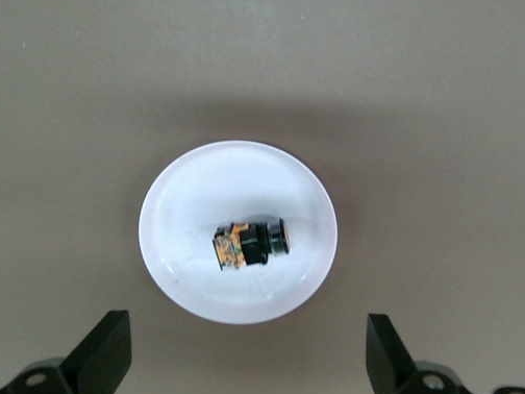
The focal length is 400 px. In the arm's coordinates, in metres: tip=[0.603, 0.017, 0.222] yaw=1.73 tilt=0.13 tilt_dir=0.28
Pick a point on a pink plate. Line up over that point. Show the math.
Pink plate: at (239, 180)
Spot straight below the gripper: (260, 184)
Gap right in the picture: about -0.020 m
Gap up in the picture: about 0.003 m
Picture right, in the arm's axes = (cos(yaw), sin(yaw)) = (cos(1.73), sin(1.73)) = (-0.159, 0.987)
Picture up, in the arm's axes = (-sin(yaw), cos(yaw)) = (-0.987, -0.159)
Move = gap right * picture right + gap up * picture up = -0.020 * (-0.159, 0.987) + 0.003 * (-0.987, -0.159) = (0.000, -0.020) m
New position = tip + move = (0.603, 0.017) + (0.000, -0.020) = (0.603, -0.003) m
Length of the move = sqrt(0.000^2 + (-0.020)^2) = 0.02000 m
Lined up before the move (within 0.02 m)? 0.02000 >= 0.02, so no
